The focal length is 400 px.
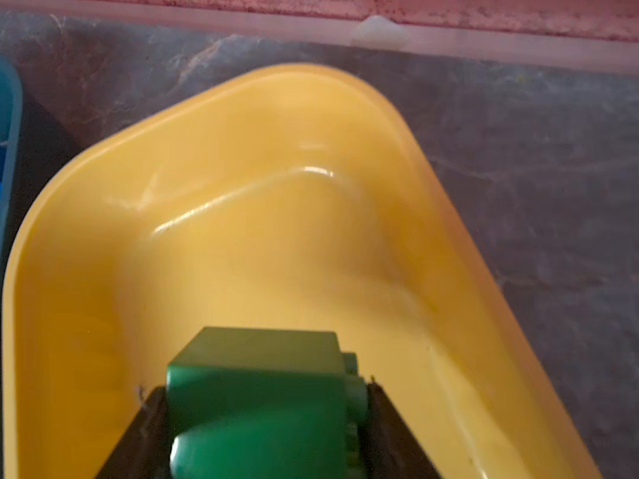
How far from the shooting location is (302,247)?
0.199 metres

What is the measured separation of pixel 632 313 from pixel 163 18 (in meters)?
0.309

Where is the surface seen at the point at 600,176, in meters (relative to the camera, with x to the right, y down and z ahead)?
(0.121, -0.028, 0.197)

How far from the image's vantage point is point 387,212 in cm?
18.7

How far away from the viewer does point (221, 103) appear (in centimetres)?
15.6

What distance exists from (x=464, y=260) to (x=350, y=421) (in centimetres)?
6.0

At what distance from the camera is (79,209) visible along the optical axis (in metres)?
0.166

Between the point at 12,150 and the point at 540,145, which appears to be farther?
the point at 540,145

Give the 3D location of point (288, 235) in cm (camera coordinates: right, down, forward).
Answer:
(-1.6, -0.3, 20.1)

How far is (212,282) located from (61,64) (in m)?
0.200

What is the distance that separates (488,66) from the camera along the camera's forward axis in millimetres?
216

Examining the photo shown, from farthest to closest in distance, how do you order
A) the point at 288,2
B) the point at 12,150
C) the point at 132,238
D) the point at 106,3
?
the point at 106,3 > the point at 288,2 > the point at 132,238 > the point at 12,150

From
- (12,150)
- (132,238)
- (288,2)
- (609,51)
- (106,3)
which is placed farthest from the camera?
(106,3)

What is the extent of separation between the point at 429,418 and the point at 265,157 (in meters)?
0.125

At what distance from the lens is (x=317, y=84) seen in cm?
15.2

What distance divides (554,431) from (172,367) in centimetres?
9.5

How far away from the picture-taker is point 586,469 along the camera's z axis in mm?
114

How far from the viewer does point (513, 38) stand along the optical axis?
0.233 metres

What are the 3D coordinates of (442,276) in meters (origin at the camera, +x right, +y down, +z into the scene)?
(0.041, 0.011, 0.150)

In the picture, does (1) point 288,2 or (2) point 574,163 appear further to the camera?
(1) point 288,2

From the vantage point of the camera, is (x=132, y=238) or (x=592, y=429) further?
(x=132, y=238)

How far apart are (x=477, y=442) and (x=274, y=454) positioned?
4.47 inches

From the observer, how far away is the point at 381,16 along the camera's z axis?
0.247 metres
